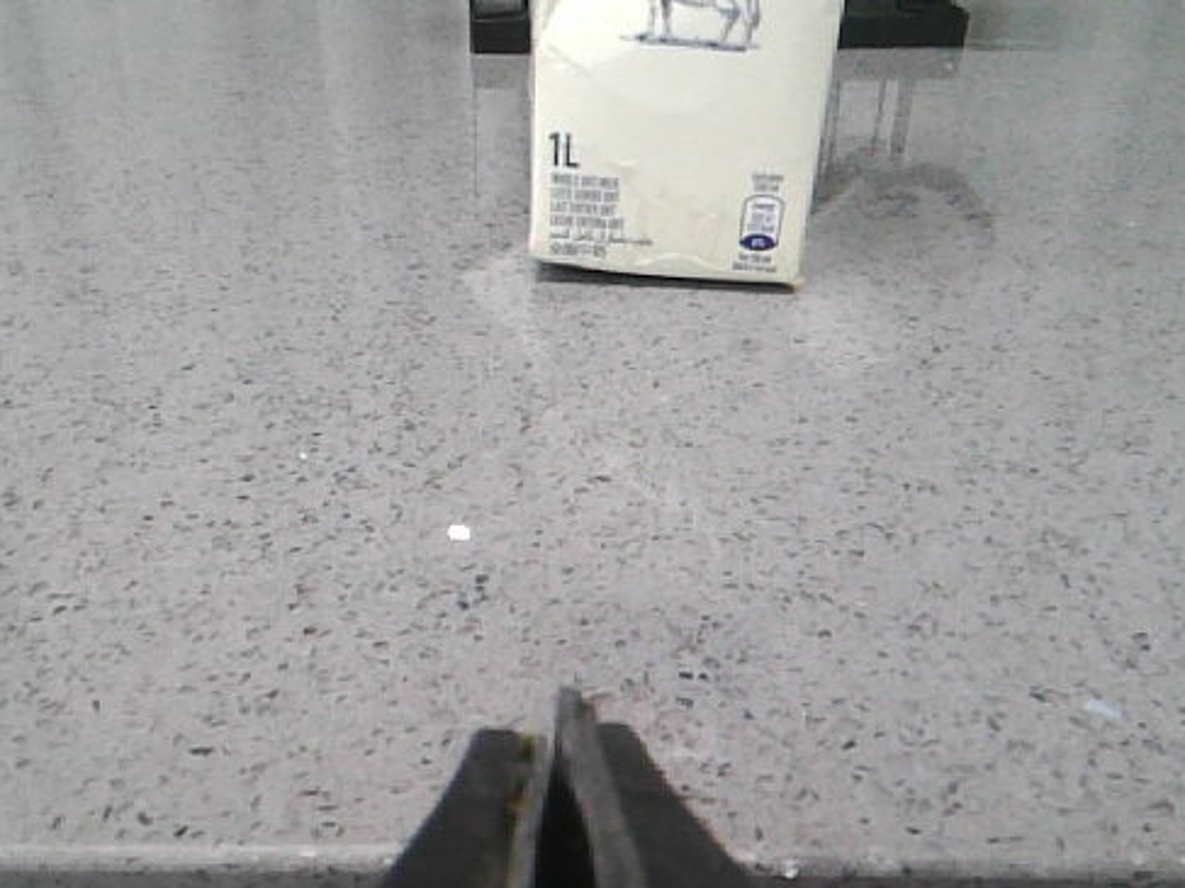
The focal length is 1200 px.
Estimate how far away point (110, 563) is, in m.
0.219
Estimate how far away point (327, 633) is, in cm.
20.3
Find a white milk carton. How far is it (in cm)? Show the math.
Position in the image: (677, 147)
Endpoints: (532, 128), (821, 143)
Span in pixels = sqrt((821 - 532)**2 + (143 - 128)**2) = 289 px
Actual span ~ 7.2 cm
Distance = focal length * actual span / span in pixels = 1200 * 7.2 / 289 = 29.9 cm
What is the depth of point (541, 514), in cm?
23.2
